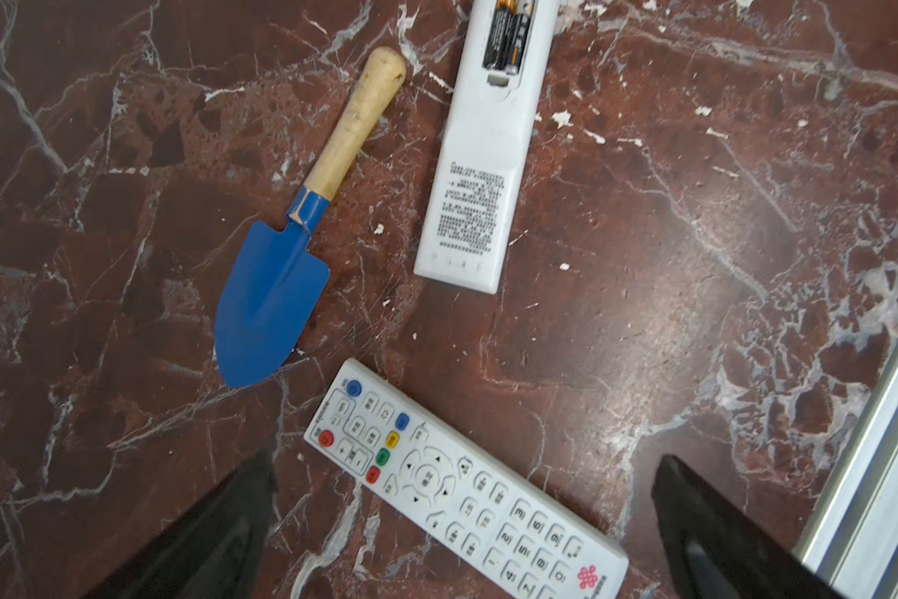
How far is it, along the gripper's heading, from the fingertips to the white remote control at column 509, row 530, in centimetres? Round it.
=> 6 cm.
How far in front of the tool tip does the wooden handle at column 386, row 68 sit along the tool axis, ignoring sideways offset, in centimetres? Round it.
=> 18 cm.
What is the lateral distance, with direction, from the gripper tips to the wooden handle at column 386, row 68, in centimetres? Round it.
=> Left: 4 cm.
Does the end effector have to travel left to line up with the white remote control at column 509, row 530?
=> No.
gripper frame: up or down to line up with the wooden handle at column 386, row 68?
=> Up.
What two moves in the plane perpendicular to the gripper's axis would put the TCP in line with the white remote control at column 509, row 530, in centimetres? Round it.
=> Right: 3 cm, down: 12 cm.
